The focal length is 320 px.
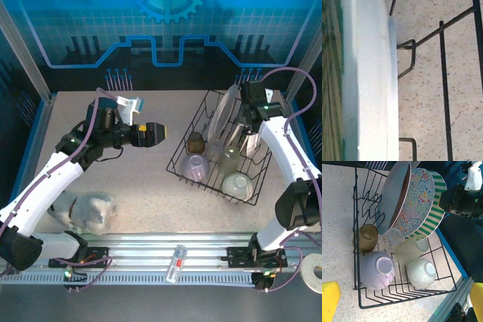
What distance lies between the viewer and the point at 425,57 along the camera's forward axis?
1.174 feet

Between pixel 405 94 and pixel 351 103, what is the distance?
277 mm

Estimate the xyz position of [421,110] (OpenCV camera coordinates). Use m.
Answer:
(0.019, 0.032, 0.342)

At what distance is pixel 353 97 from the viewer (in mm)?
66

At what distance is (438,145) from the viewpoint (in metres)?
0.338

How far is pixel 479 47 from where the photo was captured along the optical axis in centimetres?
24.2

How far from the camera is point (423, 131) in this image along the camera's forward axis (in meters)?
0.337

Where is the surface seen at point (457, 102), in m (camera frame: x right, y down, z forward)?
(0.057, 0.023, 0.354)

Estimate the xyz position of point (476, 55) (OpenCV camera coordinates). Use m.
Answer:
(0.081, -0.028, 0.373)

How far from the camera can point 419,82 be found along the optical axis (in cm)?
34.9

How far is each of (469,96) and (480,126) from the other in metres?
0.034

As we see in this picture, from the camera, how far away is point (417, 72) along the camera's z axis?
0.351 metres

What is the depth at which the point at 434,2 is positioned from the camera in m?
0.378

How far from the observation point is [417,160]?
328 mm
